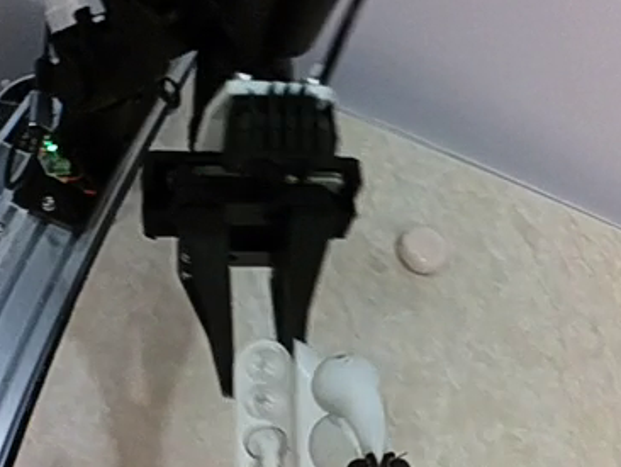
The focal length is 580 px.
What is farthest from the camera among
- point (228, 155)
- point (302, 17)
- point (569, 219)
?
point (569, 219)

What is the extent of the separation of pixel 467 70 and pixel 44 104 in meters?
0.445

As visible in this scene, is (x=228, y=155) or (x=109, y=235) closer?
(x=228, y=155)

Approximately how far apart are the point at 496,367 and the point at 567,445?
107 millimetres

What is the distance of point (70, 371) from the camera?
0.395 meters

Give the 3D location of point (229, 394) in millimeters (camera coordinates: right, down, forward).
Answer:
(-34, 67, 235)

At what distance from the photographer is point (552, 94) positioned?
0.611 metres

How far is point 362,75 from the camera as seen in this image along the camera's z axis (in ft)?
2.134

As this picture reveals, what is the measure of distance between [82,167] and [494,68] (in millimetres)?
440

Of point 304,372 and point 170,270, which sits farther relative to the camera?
point 170,270

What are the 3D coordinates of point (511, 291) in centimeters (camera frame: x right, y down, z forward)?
(20.6, 6.2, 57.0)

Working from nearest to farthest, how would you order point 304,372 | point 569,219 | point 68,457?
point 304,372
point 68,457
point 569,219

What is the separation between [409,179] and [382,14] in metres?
0.179

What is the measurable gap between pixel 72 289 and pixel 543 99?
0.534m

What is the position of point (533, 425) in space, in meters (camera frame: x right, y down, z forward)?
(0.203, 0.183, 0.493)

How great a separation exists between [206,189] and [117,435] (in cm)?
23.5

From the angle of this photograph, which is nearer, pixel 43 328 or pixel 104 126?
pixel 43 328

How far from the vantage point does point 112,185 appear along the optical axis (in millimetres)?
486

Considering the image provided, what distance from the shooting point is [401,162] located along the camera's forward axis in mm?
618

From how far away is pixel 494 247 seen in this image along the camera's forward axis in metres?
0.597

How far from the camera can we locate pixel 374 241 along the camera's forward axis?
0.548 meters

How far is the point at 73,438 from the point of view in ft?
1.217

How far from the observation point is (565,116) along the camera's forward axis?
0.633 meters
